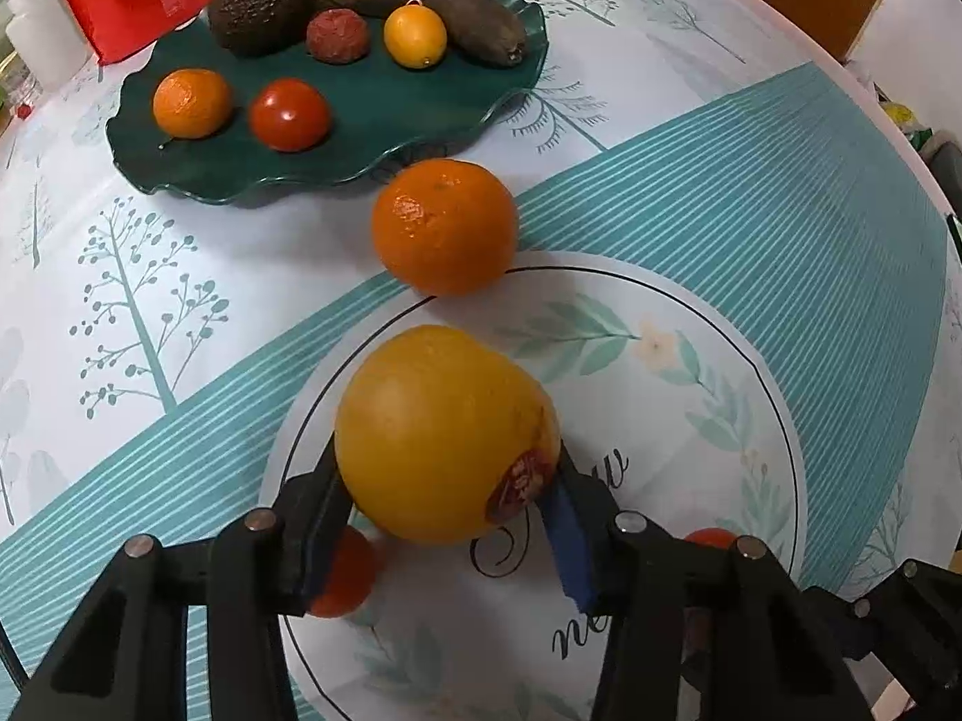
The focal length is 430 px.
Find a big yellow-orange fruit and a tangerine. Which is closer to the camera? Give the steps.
Big yellow-orange fruit: at (442, 432), depth ~ 8.1 cm
Tangerine: at (444, 225), depth ~ 11.7 cm
Compare the depths: 8.1 < 11.7
Answer: big yellow-orange fruit
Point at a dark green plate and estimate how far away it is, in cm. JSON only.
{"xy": [373, 141], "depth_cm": 15.8}
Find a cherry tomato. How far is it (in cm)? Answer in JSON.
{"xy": [345, 570], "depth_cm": 9.4}
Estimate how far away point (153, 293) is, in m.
0.149
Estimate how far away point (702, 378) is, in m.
0.134
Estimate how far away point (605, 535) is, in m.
0.074
